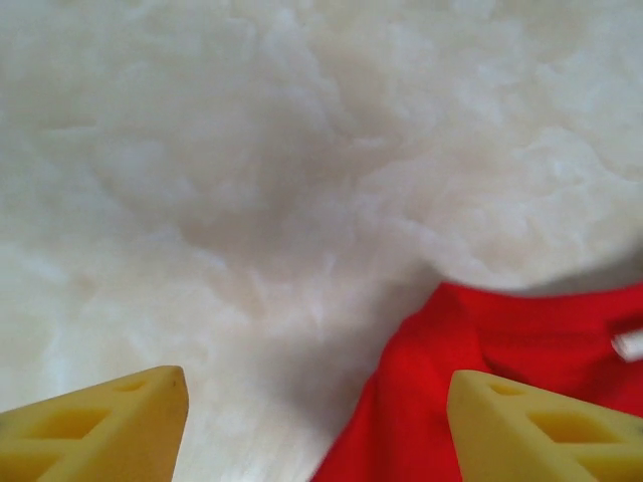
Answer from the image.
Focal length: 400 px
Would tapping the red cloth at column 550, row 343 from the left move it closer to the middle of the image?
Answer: no
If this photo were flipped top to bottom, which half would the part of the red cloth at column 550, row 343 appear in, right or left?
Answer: right
